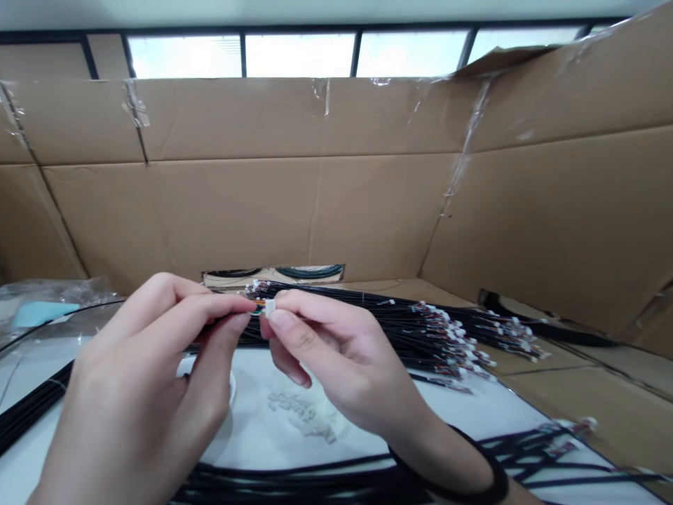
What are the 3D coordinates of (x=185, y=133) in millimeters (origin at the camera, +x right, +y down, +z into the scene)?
(-282, -314, 362)

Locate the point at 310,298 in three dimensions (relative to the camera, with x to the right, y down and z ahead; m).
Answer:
(-0.015, 0.036, 0.135)

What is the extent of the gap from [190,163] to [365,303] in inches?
22.03

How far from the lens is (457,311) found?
0.56m

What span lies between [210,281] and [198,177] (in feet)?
1.25

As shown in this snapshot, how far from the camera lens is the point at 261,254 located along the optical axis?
0.56m

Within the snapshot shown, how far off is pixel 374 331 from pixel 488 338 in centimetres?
48.2

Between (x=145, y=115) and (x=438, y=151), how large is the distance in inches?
25.14

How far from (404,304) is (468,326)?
10.5 centimetres

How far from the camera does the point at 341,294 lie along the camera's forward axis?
0.58 metres

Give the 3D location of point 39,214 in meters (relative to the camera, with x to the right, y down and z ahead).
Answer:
(-0.634, -0.114, 0.291)

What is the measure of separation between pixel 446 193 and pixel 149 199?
71.9 cm

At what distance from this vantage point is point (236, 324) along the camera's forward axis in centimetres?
10.9

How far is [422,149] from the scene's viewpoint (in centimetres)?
60.8

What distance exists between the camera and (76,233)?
1.102ft

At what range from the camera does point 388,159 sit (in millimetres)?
589

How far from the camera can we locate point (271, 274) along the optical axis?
708mm

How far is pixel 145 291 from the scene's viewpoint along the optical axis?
0.252ft
